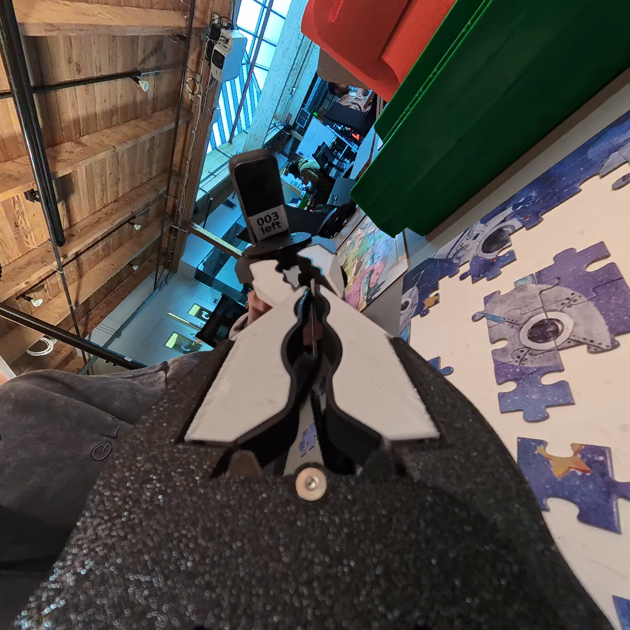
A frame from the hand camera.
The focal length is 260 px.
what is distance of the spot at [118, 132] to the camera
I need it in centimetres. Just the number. 360
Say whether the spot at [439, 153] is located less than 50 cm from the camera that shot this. Yes.
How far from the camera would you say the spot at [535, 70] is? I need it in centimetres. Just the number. 19
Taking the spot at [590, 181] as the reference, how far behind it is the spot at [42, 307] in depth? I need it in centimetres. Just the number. 386
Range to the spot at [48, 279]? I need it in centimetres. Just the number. 386
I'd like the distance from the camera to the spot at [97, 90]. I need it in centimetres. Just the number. 311
